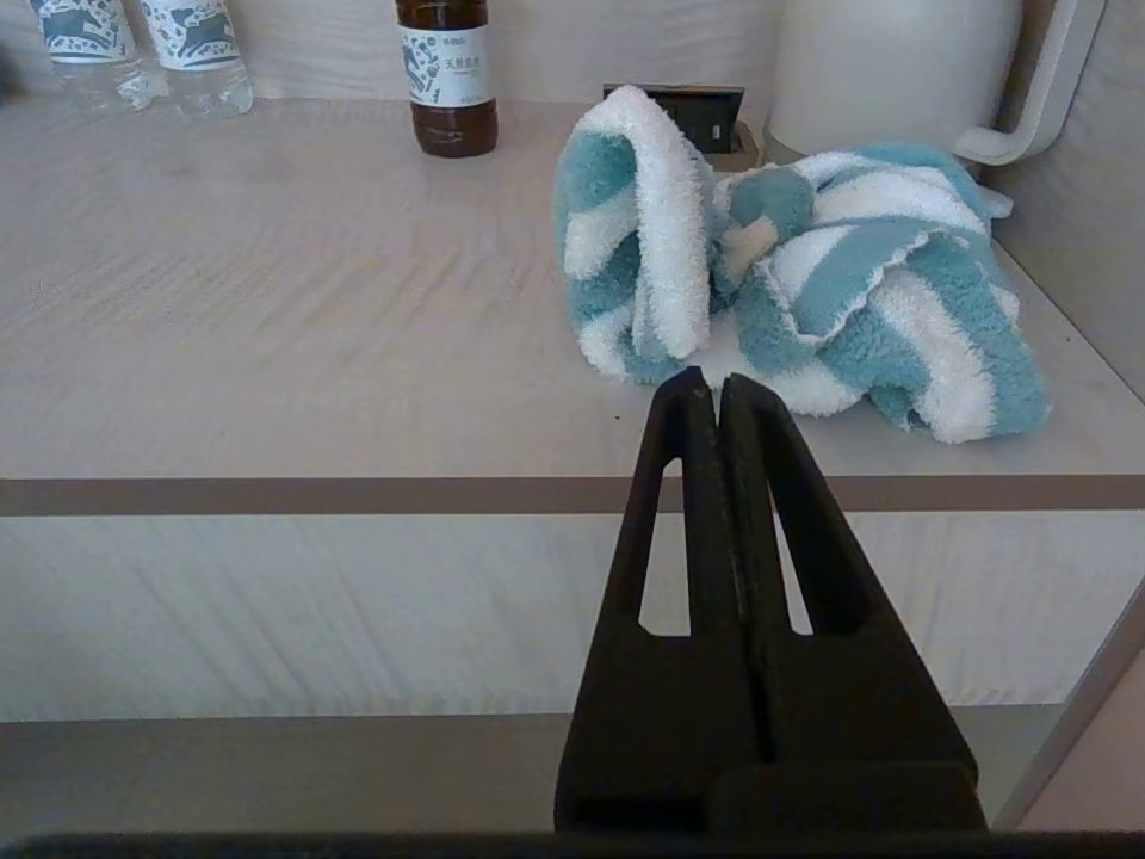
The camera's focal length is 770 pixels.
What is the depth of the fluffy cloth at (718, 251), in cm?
33.6
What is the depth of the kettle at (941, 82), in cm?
43.3
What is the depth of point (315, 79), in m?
0.700
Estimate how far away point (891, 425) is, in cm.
33.8
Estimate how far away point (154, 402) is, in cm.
34.5
